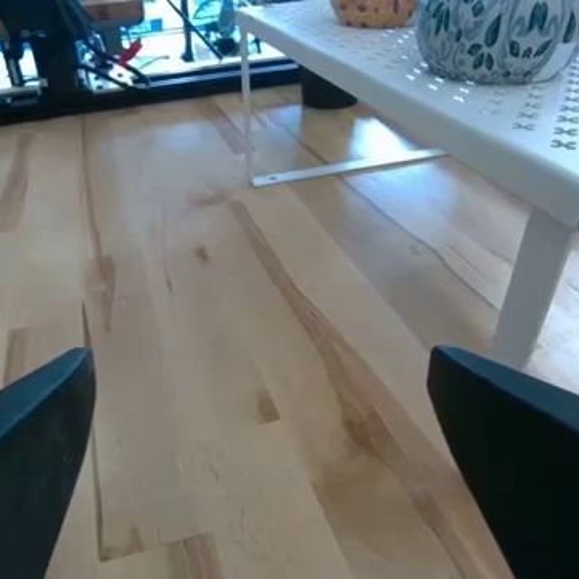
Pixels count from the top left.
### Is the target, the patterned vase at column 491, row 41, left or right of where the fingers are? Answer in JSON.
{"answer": "right"}

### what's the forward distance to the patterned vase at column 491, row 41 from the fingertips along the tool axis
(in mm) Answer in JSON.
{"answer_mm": 104}

